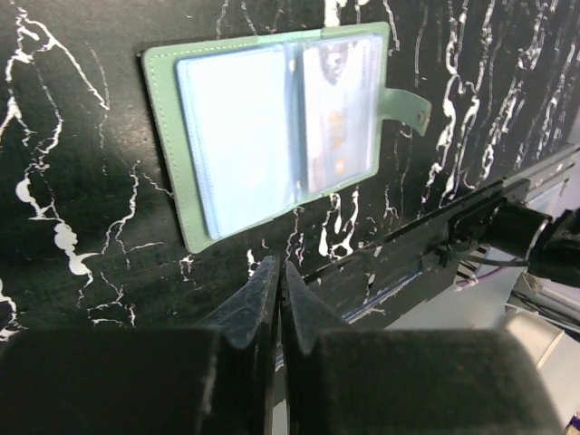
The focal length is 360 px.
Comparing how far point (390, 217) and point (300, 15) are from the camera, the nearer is point (300, 15).
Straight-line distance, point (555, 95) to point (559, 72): 34 millimeters.
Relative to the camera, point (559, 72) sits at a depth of 434 millimeters.
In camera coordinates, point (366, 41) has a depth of 211 millimeters.
